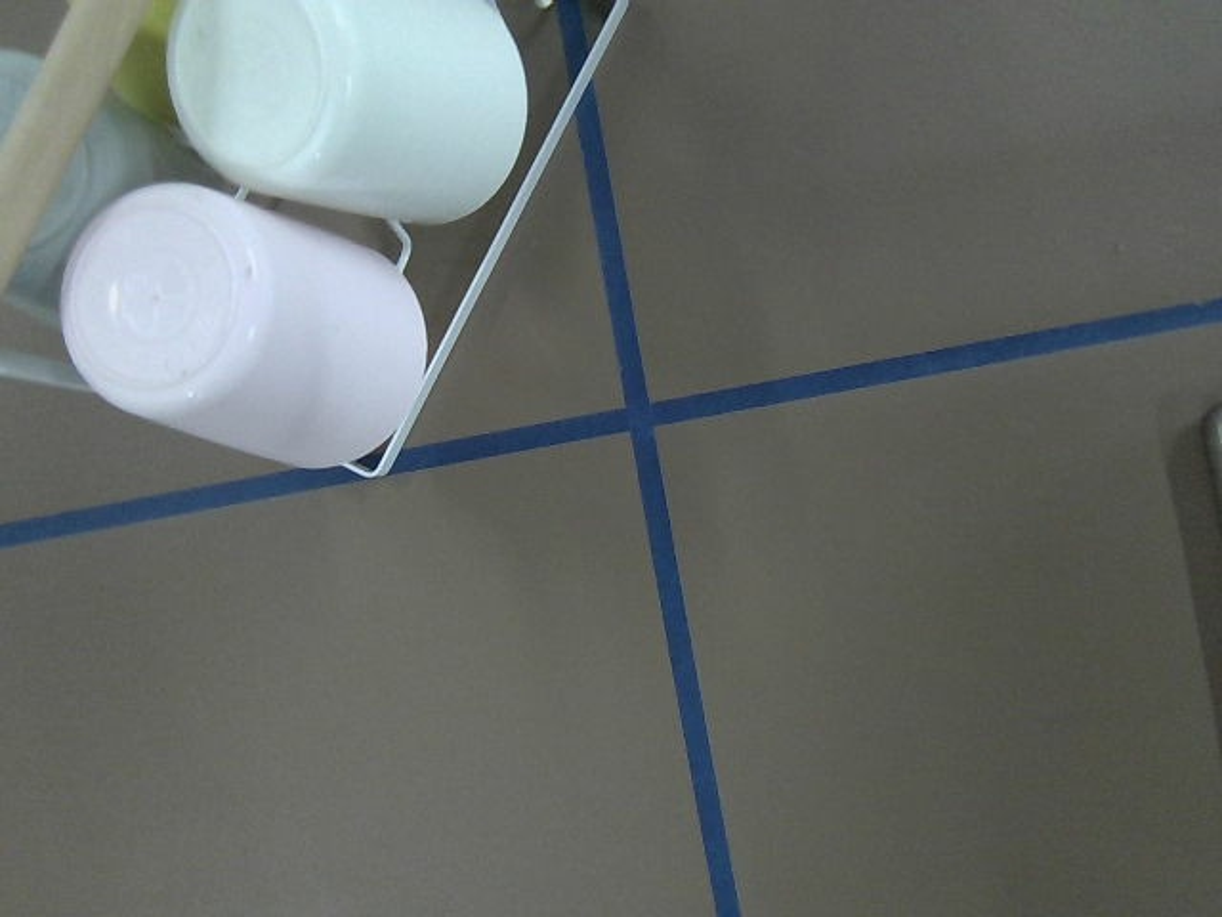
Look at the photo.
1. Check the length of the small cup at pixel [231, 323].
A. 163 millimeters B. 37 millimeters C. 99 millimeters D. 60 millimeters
C.
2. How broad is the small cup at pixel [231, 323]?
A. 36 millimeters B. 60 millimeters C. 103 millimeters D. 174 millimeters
B.
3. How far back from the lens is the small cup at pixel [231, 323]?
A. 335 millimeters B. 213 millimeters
B.
